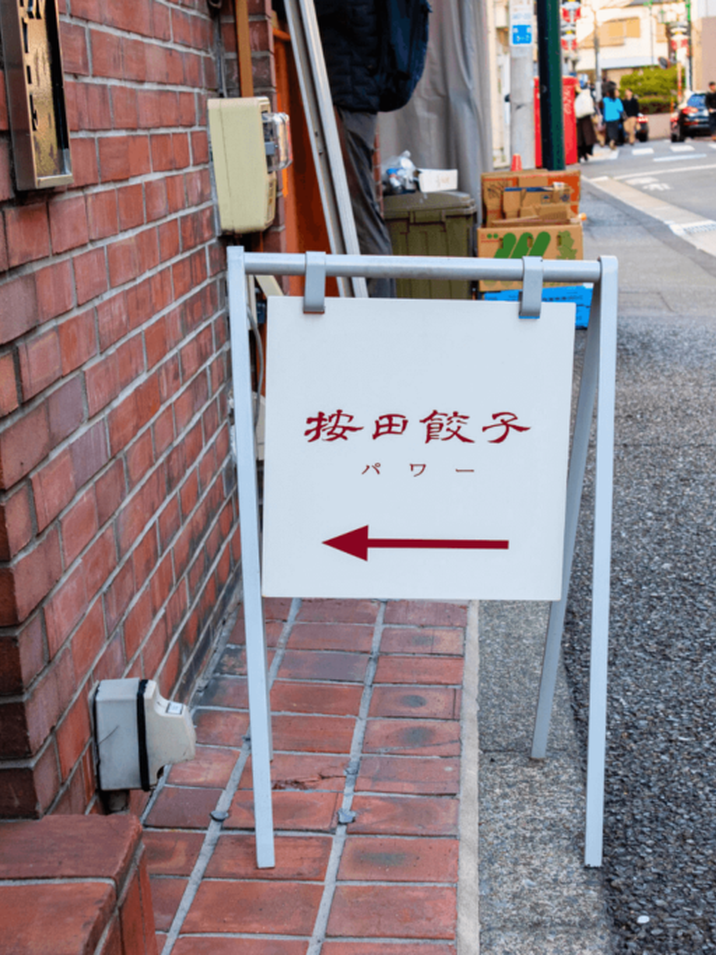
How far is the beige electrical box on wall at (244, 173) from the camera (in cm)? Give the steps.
Edge pixels: (245, 97), (259, 232)
Actual size ≈ 35.7 cm
Size in pixels = √((259 − 245)² + (232 − 97)²) = 136 px
Focal length ≈ 1310 px
Distance from the camera = focal length × actual size / size in pixels = 1310 × 35.7 / 136 = 343.9 cm
